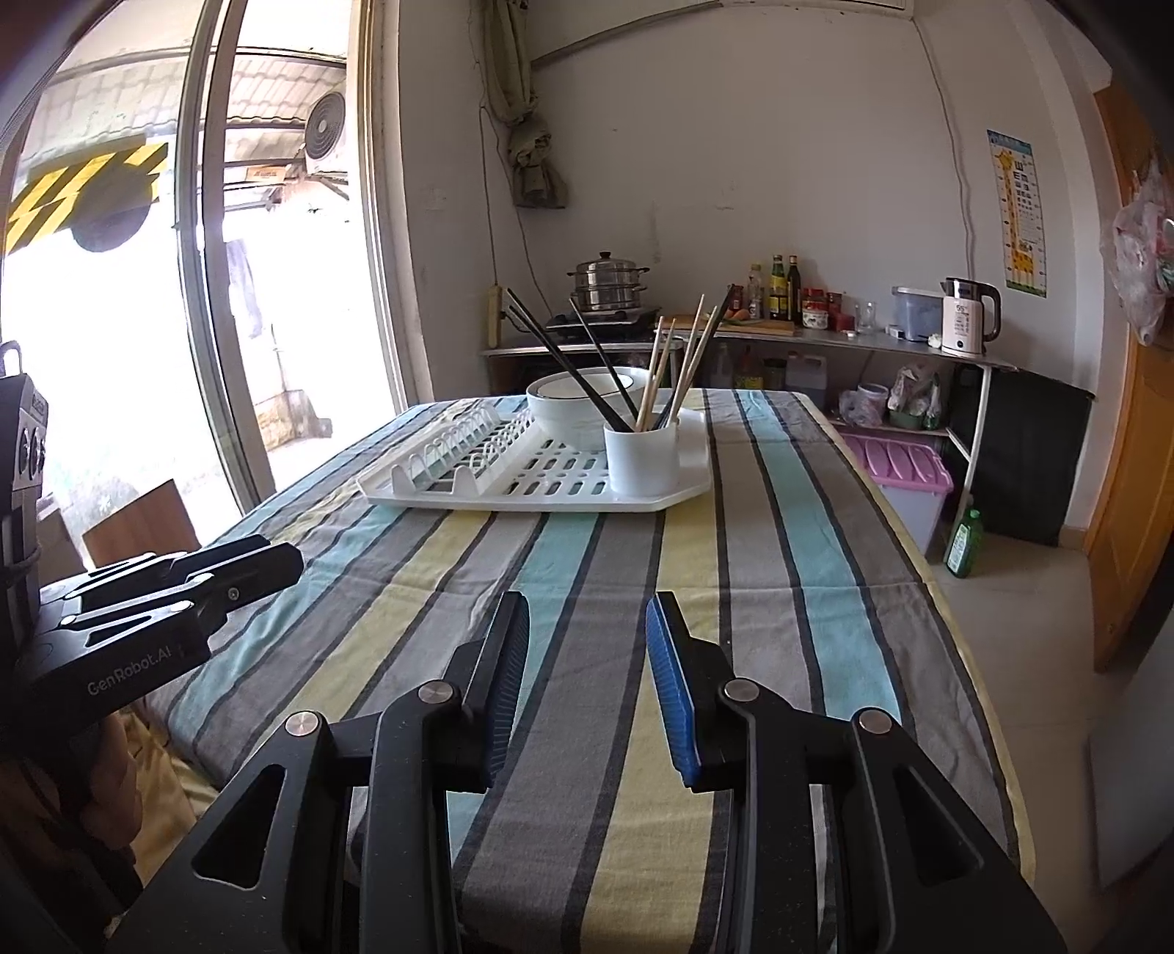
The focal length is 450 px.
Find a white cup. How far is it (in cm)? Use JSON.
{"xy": [642, 461], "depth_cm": 36.1}
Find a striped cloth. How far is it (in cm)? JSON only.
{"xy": [588, 849], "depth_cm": 13.4}
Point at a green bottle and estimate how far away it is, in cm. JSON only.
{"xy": [968, 538], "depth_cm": 99.8}
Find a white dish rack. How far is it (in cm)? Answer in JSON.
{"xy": [491, 461], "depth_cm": 44.9}
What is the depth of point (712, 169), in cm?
128.2
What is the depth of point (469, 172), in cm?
130.8
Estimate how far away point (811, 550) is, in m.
0.296
